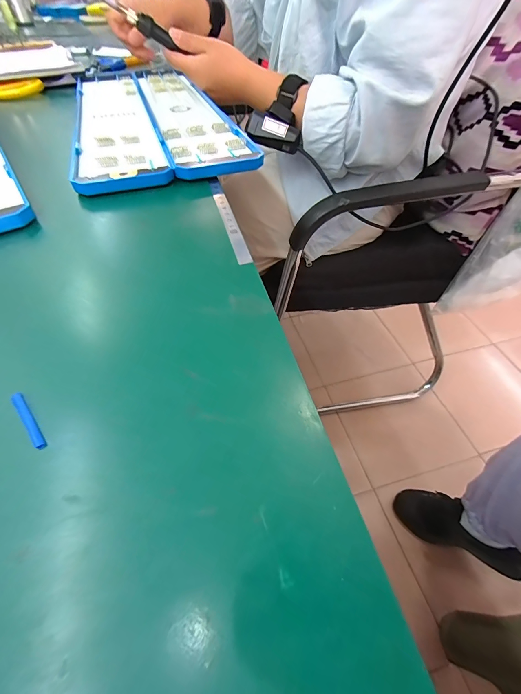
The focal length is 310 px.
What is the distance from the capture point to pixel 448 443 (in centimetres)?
82.4

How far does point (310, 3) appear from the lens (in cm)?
37.2

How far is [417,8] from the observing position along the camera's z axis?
0.995ft

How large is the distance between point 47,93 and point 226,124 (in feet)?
1.185

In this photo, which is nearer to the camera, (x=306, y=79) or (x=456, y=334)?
(x=306, y=79)

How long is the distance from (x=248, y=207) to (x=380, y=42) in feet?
0.854

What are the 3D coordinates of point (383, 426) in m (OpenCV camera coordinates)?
(0.342, 0.220, 0.857)

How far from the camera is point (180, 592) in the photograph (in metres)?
0.430

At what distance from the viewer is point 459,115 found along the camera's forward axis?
0.529 m

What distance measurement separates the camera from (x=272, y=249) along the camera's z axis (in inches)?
21.03

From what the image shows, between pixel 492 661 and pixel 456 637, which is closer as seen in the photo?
pixel 492 661

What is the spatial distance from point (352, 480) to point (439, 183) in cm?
64.8

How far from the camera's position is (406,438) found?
83.7cm

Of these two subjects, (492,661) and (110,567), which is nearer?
(110,567)

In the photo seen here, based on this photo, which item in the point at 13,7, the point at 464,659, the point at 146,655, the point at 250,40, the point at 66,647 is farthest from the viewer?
the point at 13,7

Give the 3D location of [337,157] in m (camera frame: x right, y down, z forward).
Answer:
(0.104, -0.256, 0.416)

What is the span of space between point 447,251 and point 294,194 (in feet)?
0.989

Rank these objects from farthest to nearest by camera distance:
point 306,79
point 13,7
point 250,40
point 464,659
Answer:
point 13,7 > point 250,40 > point 464,659 > point 306,79

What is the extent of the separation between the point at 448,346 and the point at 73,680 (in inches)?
44.84

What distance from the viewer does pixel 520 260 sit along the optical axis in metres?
0.527

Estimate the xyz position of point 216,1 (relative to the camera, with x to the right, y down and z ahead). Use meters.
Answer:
(-0.079, -0.624, 0.557)

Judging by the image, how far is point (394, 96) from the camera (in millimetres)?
346

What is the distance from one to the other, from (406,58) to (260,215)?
10.30 inches
